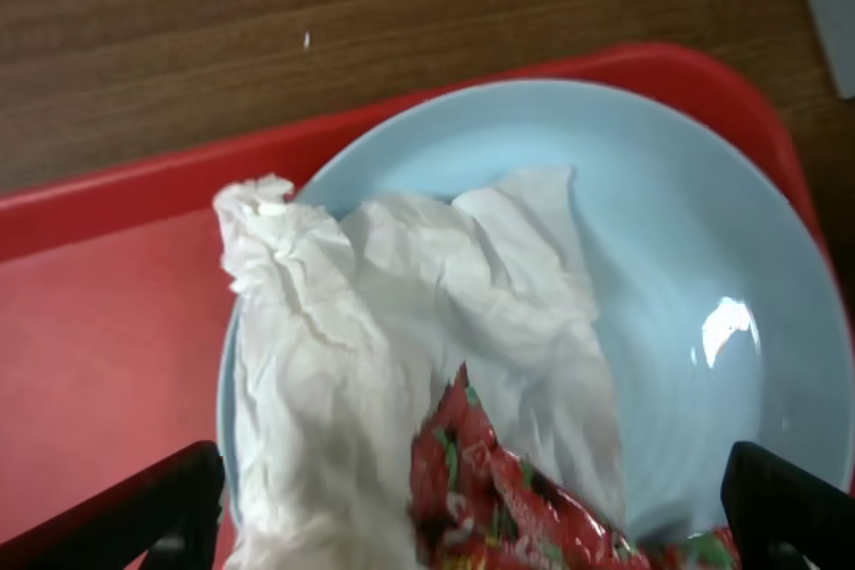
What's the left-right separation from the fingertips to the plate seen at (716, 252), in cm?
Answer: right 7.7 cm
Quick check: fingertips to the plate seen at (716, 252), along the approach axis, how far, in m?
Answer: 0.082 m
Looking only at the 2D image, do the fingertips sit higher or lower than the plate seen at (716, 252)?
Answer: lower
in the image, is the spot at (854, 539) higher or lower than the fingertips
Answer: lower
